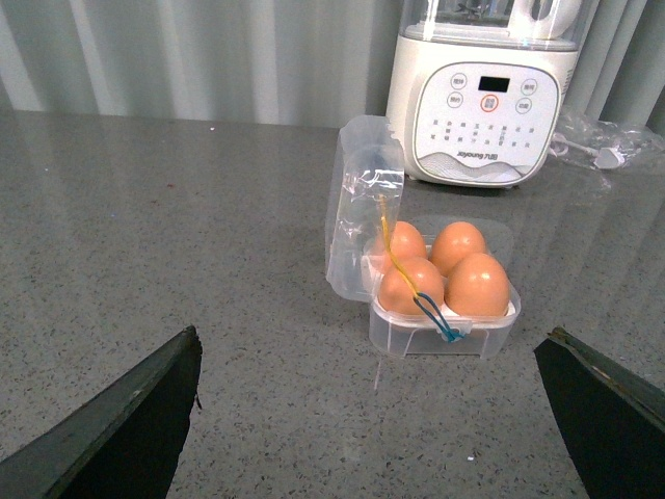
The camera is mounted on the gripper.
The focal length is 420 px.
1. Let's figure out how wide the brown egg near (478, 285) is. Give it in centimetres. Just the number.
3.9
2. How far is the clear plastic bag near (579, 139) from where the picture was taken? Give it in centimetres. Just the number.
65.0
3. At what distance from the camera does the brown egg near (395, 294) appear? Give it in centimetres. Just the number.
26.6
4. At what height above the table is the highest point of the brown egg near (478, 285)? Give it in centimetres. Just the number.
6.2
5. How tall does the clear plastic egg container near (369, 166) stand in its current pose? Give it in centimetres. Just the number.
13.8
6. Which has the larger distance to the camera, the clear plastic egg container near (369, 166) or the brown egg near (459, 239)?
brown egg
